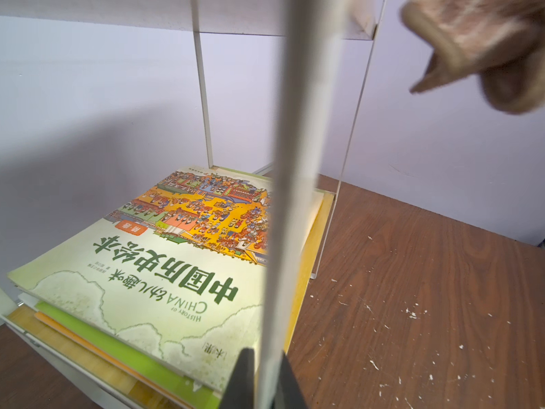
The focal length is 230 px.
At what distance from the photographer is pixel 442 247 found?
1.620 ft

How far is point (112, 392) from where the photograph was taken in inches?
4.86

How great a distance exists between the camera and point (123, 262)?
0.172 meters

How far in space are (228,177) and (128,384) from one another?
20.7cm

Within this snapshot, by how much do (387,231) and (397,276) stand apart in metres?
0.122

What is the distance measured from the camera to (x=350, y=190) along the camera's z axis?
650 mm

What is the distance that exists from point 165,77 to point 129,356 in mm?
432

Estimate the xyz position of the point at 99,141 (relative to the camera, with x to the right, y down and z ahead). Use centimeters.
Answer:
(-28.4, -9.6, 36.0)

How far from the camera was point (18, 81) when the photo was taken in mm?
270

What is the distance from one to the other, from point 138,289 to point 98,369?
0.153ft

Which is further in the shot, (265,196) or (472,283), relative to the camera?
(472,283)

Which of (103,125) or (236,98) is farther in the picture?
(236,98)

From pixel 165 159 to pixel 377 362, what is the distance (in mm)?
489

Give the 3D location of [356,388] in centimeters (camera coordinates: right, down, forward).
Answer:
(10.1, 20.9, 27.8)

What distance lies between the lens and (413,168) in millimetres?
608

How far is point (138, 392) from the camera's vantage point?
0.407 feet

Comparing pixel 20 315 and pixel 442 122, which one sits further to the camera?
pixel 442 122

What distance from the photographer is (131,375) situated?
128 millimetres

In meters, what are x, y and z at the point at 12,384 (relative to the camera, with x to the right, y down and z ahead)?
(-0.315, 0.204, 0.248)

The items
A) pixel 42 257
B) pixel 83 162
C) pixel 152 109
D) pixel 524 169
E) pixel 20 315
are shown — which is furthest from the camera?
pixel 524 169

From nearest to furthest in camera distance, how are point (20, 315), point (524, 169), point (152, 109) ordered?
point (20, 315)
point (152, 109)
point (524, 169)

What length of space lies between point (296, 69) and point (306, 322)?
1.168ft

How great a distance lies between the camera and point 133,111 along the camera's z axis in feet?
1.275
